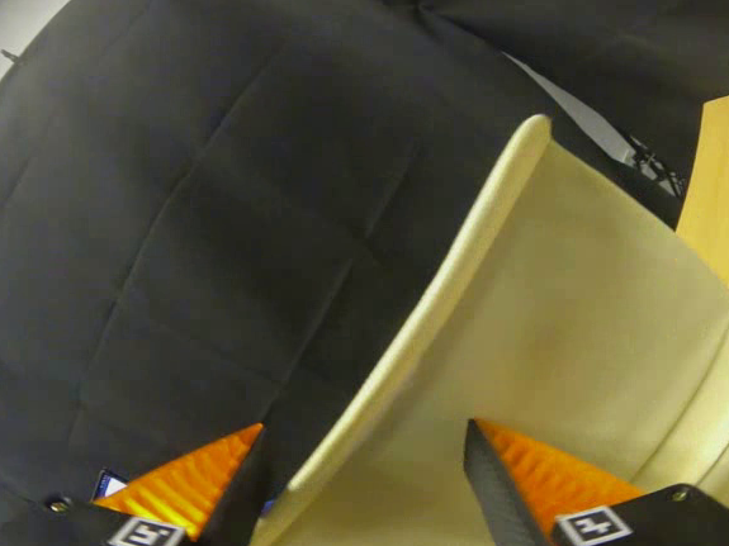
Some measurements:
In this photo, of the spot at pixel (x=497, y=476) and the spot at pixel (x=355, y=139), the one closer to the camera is the spot at pixel (x=497, y=476).
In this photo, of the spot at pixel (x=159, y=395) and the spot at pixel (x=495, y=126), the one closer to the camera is the spot at pixel (x=159, y=395).
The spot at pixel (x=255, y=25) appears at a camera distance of 70.8 cm.
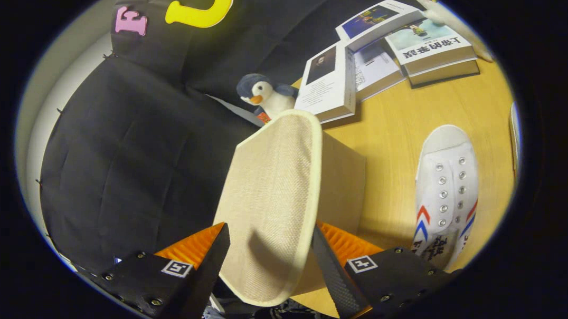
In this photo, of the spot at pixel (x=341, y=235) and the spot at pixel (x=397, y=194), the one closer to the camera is the spot at pixel (x=341, y=235).
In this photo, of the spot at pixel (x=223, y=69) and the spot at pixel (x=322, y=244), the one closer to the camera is the spot at pixel (x=322, y=244).
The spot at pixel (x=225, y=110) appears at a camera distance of 112.5 cm.
